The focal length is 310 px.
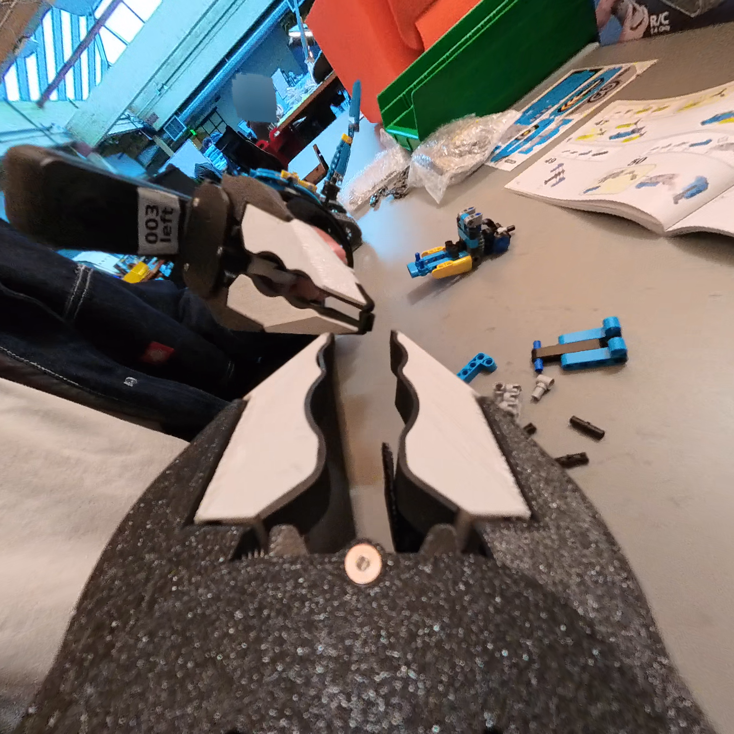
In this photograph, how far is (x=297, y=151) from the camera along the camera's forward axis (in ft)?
9.010

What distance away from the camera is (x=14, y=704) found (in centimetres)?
17.4

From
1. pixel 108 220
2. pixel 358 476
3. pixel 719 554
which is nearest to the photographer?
pixel 719 554

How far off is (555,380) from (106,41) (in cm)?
713.2

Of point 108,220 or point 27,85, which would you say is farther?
point 27,85

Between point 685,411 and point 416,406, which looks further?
point 685,411

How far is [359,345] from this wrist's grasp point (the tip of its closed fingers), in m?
0.180

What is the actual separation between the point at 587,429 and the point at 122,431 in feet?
1.161

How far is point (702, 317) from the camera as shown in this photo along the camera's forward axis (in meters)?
0.167

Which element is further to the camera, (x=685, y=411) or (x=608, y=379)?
(x=608, y=379)

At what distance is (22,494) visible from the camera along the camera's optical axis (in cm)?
20.7

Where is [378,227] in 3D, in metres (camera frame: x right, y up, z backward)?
(0.018, 0.220, -0.487)

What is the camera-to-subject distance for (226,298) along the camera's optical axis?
7.89 inches

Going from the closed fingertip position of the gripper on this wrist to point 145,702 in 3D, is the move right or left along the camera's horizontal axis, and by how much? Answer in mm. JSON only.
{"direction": "left", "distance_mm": 27}

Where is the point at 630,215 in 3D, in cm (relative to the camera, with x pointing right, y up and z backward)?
(18.9, 10.9, -22.1)

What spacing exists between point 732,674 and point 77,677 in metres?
0.183

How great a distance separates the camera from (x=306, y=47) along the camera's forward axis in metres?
2.648

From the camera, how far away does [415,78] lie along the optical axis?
1.869 feet

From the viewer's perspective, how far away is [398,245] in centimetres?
41.5

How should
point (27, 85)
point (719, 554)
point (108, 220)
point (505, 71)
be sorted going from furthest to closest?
point (27, 85)
point (505, 71)
point (108, 220)
point (719, 554)

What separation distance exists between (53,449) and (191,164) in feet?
17.458

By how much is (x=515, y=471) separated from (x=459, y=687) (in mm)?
43

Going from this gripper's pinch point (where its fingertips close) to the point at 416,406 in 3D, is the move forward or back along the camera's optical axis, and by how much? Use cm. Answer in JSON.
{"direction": "back", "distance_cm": 6.1}

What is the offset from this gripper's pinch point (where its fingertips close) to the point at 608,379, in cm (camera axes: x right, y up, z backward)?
(13.8, -2.2, -2.3)

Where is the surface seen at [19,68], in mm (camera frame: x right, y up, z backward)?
(-4476, 3846, -3965)

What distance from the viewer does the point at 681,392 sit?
6.05 inches

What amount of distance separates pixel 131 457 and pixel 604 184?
1.496ft
